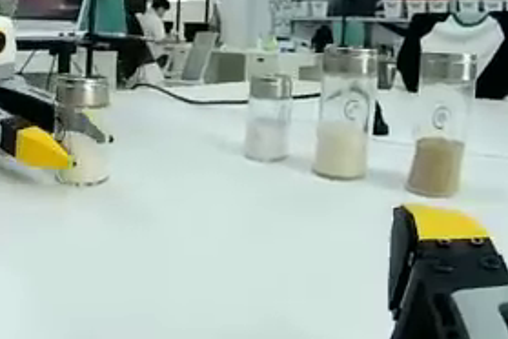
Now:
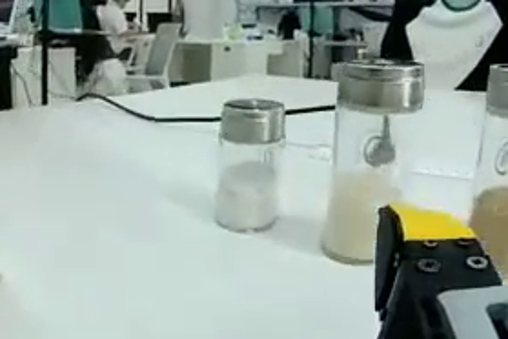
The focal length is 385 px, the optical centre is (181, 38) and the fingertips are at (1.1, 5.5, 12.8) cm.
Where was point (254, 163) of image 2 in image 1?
[272, 118]
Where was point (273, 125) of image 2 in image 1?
[284, 87]
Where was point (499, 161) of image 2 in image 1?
[436, 118]
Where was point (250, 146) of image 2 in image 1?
[268, 102]
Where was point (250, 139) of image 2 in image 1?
[267, 96]
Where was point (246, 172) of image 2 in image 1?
[266, 122]
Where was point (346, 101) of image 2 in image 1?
[328, 72]
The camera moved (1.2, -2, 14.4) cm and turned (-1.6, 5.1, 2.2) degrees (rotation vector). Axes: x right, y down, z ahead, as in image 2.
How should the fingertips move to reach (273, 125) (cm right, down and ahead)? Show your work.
In image 1: (284, 87)
Lens distortion: small
With the camera's turn undone = (284, 87) rotated by (1.6, -5.1, -2.2) degrees = (249, 72)
Parallax in y = 72 - 125 = -53 px
Pixels from centre = 72 - 38 = 34 px
Depth = (focal length * move down - pixels from centre * move ahead) / parallax = (385 * (-2) - 34 * 14.4) / (-53) = (-770 - 489.6) / (-53) = -1259.6 / (-53) = 23.8 cm
Right of the camera ≈ 5.9 cm
Down from the camera ≈ 5.6 cm
Offset = (right, down, depth) - fingertips = (5.9, 5.6, 23.8) - (1.1, 5.5, 12.8) = (4.8, 0.1, 11.0) cm
Would the fingertips close on that exact spot? no
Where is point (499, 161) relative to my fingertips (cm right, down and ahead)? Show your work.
In image 1: (436, 118)
Lens distortion: too large to triangulate
Depth ≈ 14.5 cm
Right of the camera ≈ 17.0 cm
Down from the camera ≈ 6.6 cm
Offset = (right, down, depth) - fingertips = (17.0, 6.6, 14.5) - (1.1, 5.5, 12.8) = (15.9, 1.1, 1.7) cm
Would the fingertips close on that exact spot? no
